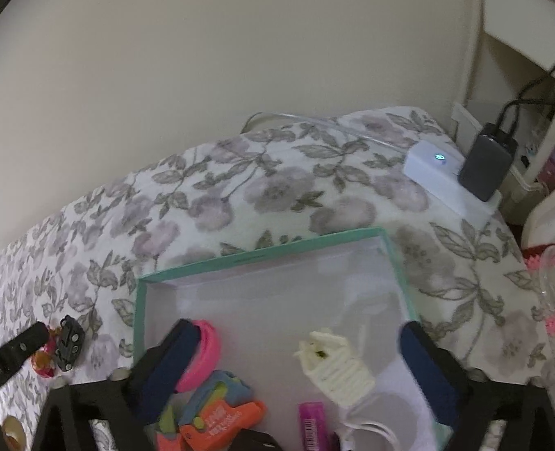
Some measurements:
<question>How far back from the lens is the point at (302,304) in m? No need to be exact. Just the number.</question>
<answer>0.20</answer>
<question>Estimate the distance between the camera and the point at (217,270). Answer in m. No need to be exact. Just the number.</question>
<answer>0.22</answer>
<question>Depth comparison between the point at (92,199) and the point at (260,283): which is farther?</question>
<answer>point at (92,199)</answer>
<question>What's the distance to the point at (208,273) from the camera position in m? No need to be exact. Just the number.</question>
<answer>0.22</answer>
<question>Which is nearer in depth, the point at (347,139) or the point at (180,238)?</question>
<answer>point at (180,238)</answer>
